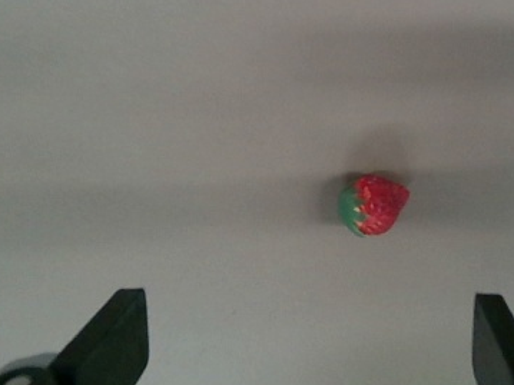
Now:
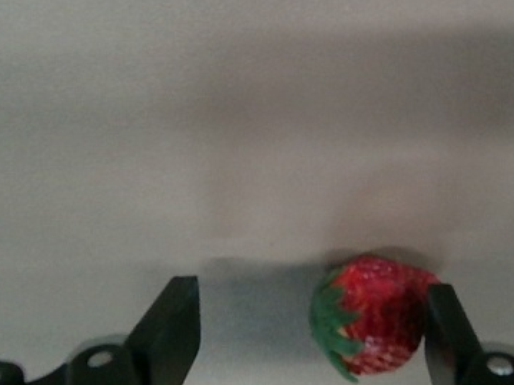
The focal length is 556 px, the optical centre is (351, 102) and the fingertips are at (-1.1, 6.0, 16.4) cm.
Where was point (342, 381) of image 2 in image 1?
[355, 236]
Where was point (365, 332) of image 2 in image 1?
[369, 209]
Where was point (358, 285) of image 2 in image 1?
[365, 187]
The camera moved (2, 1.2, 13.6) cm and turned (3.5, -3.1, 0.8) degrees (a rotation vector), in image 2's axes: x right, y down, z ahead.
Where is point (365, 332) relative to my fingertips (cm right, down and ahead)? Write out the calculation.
Same point in image 1: (369, 209)
Lens distortion: small
With the camera's turn undone = (369, 209) rotated by (-3.5, 3.1, -0.8) degrees = (401, 245)
Parallax in y = 245 - 332 = -87 px
Pixels from centre = 245 - 102 = 143 px
Depth = (focal length * move down - pixels from centre * move ahead) / parallax = (556 * 1.2 - 143 * 13.6) / (-87) = (667.2 - 1944.8) / (-87) = -1277.6 / (-87) = 14.7 cm
Right of the camera = (x - centre x) * depth / focal length = (365 - 351) * 14.7 / 556 = 0.4 cm
Down from the camera = (y - centre y) * depth / focal length = (332 - 102) * 14.7 / 556 = 6.1 cm
From the fingertips = (right, down, depth) - fingertips = (0.4, 6.1, 14.7) - (-1.1, 6.0, 16.4) = (1.5, 0.1, -1.7) cm
Between the fingers? yes
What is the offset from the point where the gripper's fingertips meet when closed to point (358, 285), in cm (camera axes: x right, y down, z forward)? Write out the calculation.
Same point in image 1: (365, 187)
Lens distortion: small
With the camera's turn undone = (365, 187) rotated by (-3.5, 3.1, -0.8) degrees = (397, 222)
Parallax in y = 222 - 285 = -63 px
Pixels from centre = 222 - 102 = 120 px
Depth = (focal length * move down - pixels from centre * move ahead) / parallax = (556 * 1.2 - 120 * 13.6) / (-63) = (667.2 - 1632) / (-63) = -964.8 / (-63) = 15.3 cm
Right of the camera = (x - centre x) * depth / focal length = (358 - 351) * 15.3 / 556 = 0.2 cm
Down from the camera = (y - centre y) * depth / focal length = (285 - 102) * 15.3 / 556 = 5.0 cm
From the fingertips = (right, down, depth) - fingertips = (0.2, 5.0, 15.3) - (-1.1, 6.0, 16.4) = (1.3, -1.0, -1.1) cm
Between the fingers? maybe
